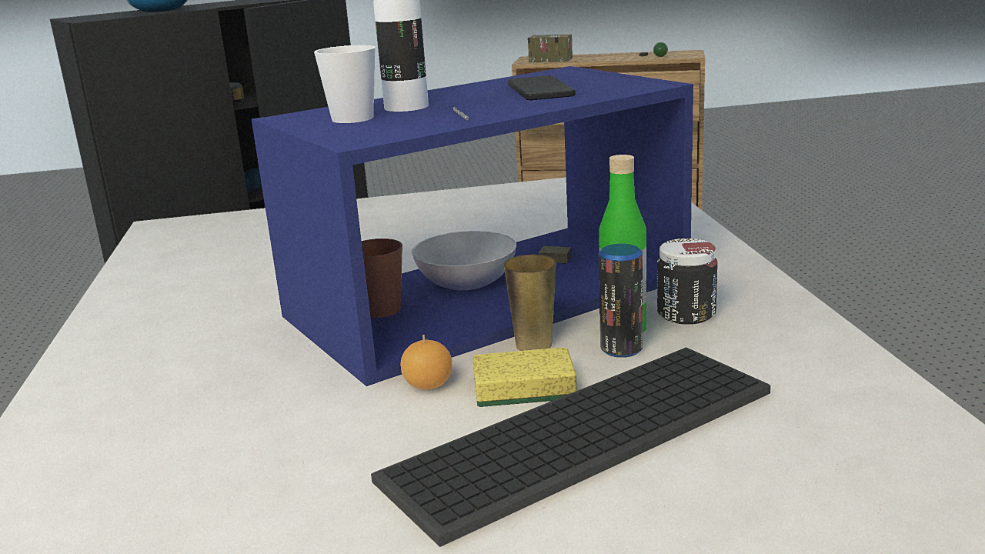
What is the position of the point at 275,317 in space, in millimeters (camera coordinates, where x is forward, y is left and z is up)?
(1339, 313, -58)

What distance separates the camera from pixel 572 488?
0.893 meters

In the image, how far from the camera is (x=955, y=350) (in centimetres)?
260.1

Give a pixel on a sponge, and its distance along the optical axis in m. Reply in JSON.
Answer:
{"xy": [523, 376], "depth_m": 1.049}

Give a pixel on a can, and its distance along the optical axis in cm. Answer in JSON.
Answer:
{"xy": [620, 299], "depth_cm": 111.8}

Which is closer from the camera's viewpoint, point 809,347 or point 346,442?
point 346,442

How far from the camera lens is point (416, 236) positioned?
1.646m

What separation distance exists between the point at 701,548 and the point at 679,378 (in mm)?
282

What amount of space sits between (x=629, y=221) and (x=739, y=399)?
268 mm

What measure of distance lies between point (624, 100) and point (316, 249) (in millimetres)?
445

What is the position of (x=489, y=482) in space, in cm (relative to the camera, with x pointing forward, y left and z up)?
(88.2, 0.3, -19.6)

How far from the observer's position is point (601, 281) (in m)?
1.127

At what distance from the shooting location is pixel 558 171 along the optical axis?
2.870 m

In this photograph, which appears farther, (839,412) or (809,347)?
(809,347)

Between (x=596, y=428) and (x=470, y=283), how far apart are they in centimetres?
40.6

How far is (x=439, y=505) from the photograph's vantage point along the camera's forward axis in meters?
0.852

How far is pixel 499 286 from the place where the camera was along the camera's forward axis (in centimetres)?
135.4

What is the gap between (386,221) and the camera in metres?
1.739

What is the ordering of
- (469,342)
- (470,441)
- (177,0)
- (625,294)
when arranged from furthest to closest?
(177,0) → (469,342) → (625,294) → (470,441)
